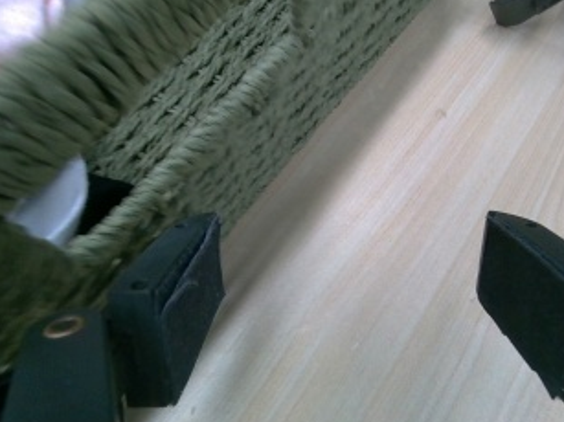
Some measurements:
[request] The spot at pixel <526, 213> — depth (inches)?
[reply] ~7 inches
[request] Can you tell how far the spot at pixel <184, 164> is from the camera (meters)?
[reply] ~0.10 meters
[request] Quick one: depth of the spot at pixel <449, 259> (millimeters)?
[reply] ~171 millimeters
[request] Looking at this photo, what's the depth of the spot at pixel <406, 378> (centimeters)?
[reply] ~15 centimeters
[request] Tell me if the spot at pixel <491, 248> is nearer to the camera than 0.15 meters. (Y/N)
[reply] Y
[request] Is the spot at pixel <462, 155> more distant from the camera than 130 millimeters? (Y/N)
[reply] Y
